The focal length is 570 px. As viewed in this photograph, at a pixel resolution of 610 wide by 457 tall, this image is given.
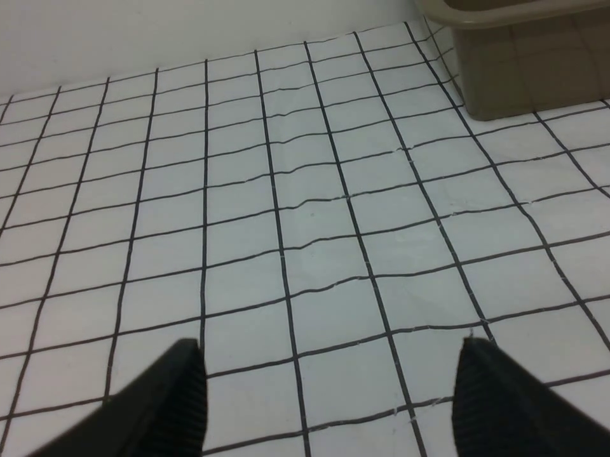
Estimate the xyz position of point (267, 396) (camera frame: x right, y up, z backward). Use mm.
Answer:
(-18, -80, -273)

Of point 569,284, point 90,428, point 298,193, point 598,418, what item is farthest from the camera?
point 298,193

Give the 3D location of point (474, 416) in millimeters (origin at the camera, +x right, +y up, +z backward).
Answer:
(31, -34, -104)

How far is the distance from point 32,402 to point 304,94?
31.4 cm

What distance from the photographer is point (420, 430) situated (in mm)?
247

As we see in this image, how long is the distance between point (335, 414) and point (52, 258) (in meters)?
0.22

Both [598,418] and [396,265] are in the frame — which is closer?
[598,418]

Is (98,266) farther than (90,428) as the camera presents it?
Yes

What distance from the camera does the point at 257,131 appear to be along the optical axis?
456mm

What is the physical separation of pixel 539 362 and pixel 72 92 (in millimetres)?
485

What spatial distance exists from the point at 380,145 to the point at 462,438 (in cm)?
32.2

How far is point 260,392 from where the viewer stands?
275mm

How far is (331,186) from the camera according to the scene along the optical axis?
38.9cm

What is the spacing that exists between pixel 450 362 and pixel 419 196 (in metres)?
0.13

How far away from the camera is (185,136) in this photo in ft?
1.54

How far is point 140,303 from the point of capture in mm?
334

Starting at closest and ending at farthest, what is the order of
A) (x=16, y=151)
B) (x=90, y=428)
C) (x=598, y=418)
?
(x=90, y=428) < (x=598, y=418) < (x=16, y=151)

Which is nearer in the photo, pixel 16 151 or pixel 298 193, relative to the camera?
pixel 298 193

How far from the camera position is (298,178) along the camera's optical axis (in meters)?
0.40

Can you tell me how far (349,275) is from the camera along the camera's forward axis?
323mm

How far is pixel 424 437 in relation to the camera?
24.5 centimetres

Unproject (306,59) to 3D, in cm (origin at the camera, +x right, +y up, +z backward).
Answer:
(0.2, 15.9, -54.0)

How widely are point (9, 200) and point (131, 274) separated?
15.1cm
